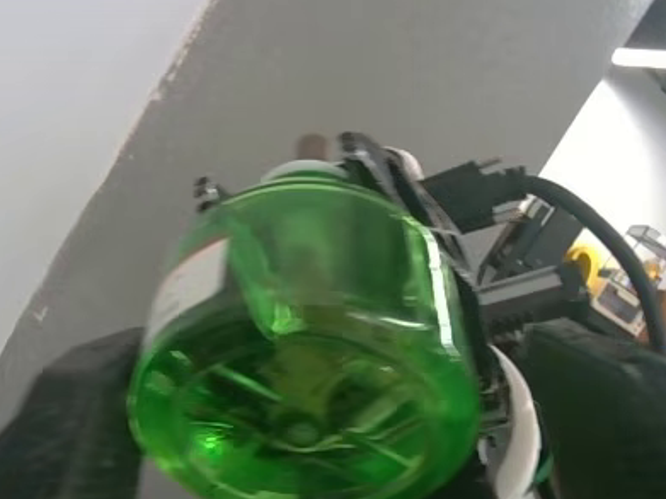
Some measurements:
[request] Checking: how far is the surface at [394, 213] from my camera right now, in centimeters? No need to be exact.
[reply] Around 10cm.
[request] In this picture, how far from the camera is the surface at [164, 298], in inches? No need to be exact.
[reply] Approximately 3in.
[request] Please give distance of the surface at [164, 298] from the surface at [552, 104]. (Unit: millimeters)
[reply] Roughly 700mm.
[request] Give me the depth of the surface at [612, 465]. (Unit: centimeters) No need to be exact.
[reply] I'd estimate 7cm.
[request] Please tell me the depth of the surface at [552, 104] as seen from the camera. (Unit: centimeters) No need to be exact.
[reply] Its depth is about 72cm.
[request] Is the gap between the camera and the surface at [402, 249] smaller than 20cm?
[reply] Yes
